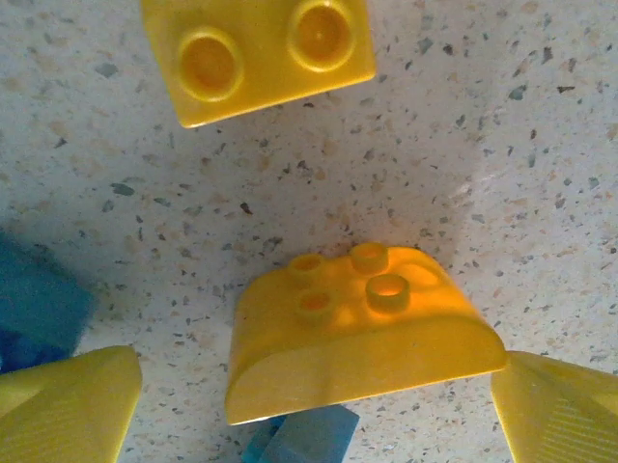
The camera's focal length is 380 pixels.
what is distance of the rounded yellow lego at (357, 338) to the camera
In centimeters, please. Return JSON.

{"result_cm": 7.5}

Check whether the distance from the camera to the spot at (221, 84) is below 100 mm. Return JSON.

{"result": true}

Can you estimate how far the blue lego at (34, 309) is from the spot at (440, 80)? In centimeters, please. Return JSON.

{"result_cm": 10.4}

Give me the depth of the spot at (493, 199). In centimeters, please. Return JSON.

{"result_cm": 10.1}

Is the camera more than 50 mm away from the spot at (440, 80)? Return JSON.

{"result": true}

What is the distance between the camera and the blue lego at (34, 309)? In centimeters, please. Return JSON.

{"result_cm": 8.1}

